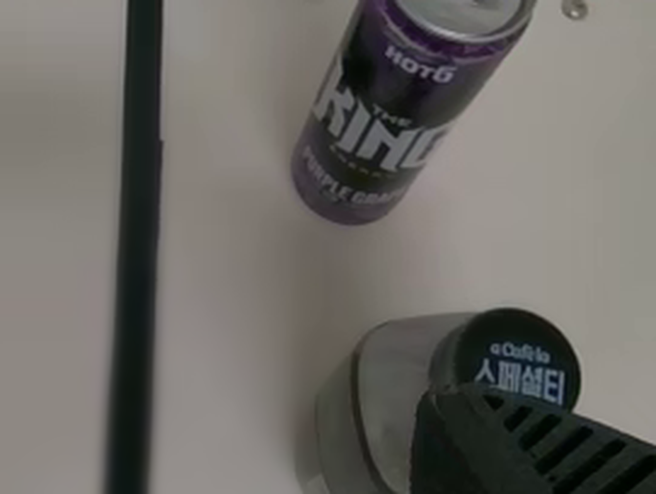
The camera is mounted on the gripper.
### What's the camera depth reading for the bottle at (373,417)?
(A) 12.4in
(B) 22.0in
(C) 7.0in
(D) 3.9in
A

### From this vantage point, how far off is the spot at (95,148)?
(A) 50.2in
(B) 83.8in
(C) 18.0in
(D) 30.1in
C

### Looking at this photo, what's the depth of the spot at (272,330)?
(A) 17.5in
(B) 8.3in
A

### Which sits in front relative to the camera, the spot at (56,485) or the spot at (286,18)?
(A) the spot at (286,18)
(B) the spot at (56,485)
B

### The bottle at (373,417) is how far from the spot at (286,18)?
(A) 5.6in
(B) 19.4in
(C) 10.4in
C

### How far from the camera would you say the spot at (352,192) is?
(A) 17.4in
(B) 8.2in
A

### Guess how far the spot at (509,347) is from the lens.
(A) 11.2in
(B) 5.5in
A

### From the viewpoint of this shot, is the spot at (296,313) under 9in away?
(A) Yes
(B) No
B

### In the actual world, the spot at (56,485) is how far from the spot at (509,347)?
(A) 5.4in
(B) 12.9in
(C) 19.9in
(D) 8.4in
D

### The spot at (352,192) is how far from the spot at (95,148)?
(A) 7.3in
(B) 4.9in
B

